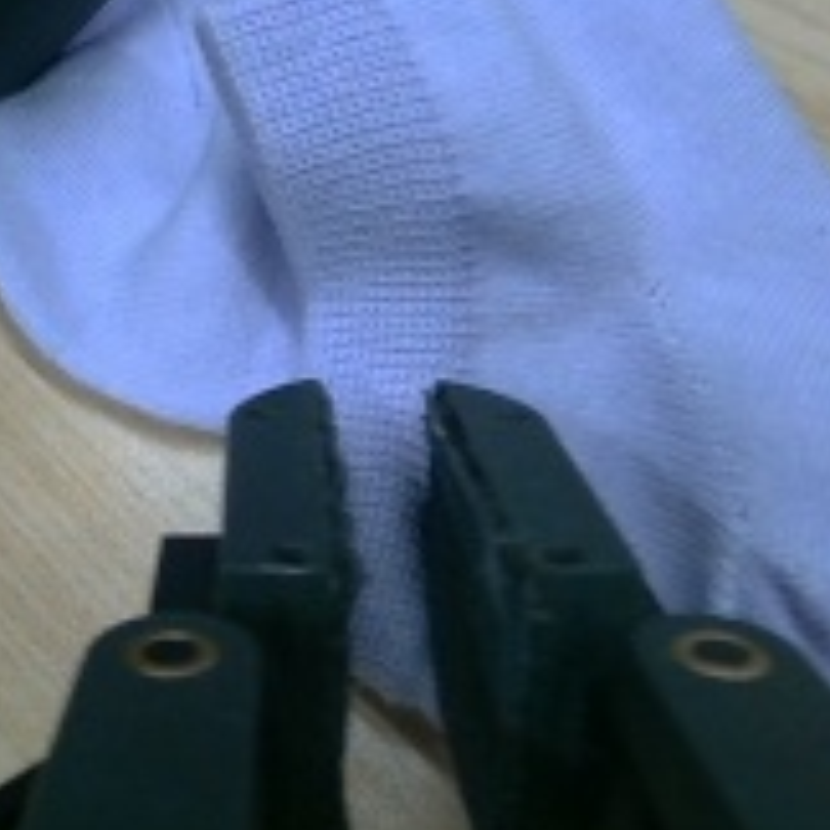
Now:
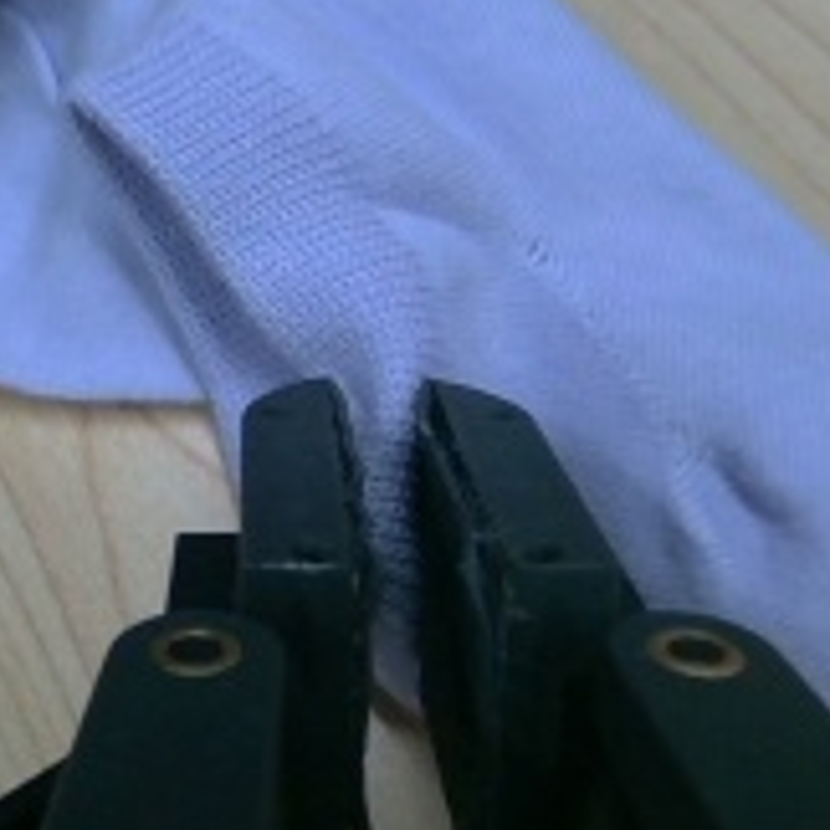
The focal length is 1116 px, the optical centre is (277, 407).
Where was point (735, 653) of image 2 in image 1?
on the gripper
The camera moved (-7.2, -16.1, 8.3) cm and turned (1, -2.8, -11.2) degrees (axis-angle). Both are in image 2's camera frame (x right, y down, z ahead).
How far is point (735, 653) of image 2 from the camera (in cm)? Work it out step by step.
Same point in image 1: it moves with the camera, so can't triangulate
Estimated depth: about 6.8 cm
